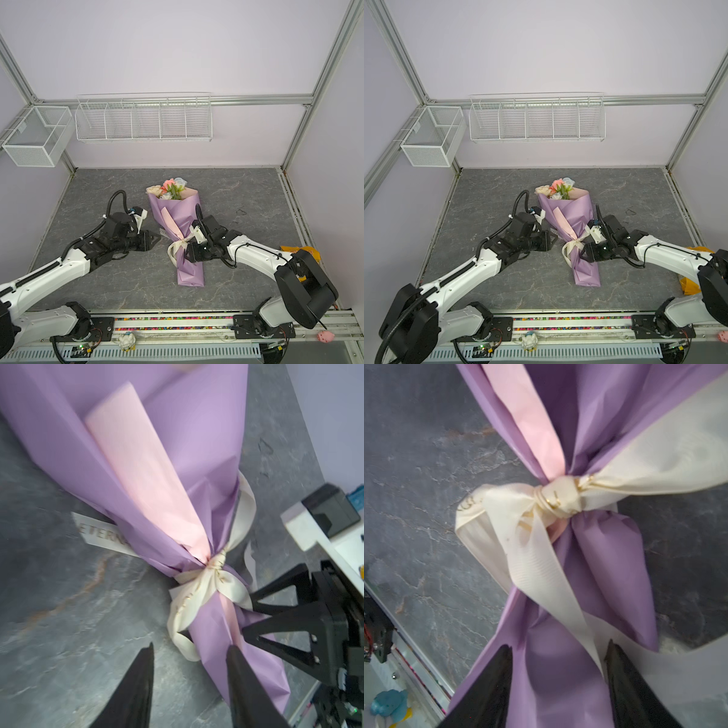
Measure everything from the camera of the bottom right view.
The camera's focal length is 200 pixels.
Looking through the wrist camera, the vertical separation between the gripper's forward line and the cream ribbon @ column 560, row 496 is 7 cm up.
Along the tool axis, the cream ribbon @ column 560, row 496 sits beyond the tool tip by 1 cm.
